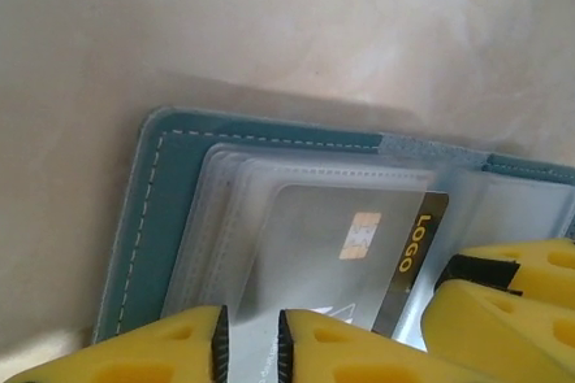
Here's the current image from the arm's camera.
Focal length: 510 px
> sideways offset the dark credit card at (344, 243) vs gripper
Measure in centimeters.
right 1.9 cm
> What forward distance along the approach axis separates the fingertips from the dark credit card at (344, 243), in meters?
0.018 m
